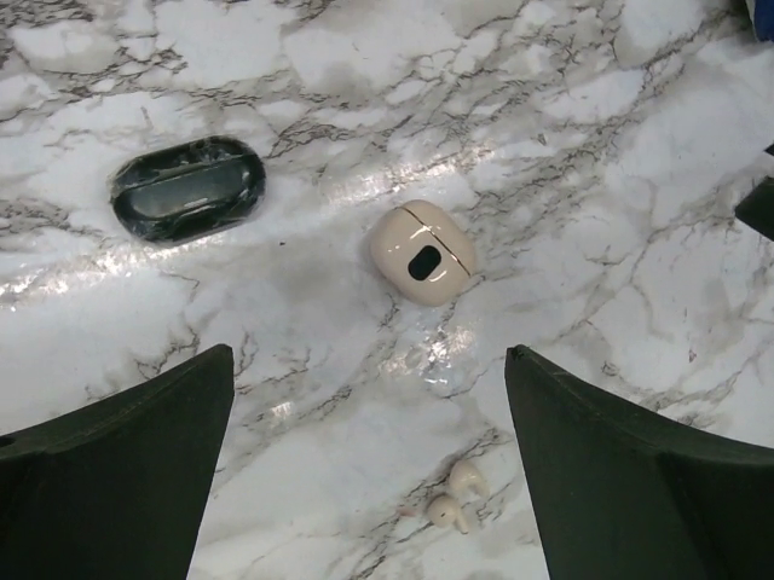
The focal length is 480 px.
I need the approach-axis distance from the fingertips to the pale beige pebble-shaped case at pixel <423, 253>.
around 8.7 centimetres
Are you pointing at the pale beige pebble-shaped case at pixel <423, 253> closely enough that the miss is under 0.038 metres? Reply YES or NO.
NO
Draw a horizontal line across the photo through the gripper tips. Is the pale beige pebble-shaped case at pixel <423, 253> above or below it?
above
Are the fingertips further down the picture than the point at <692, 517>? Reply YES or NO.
NO
